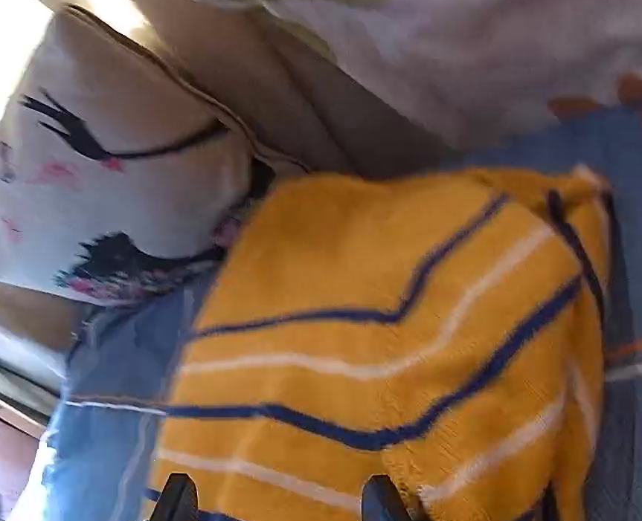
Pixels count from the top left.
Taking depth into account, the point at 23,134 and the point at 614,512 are 36 centimetres apart.
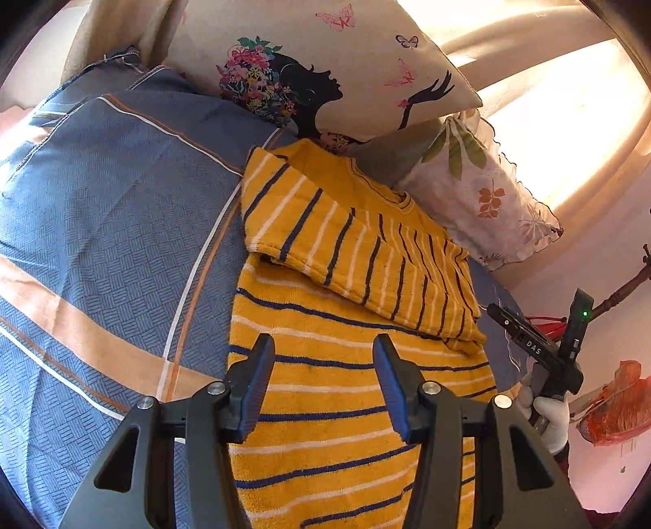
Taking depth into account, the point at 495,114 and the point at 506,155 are 10 centimetres apart.
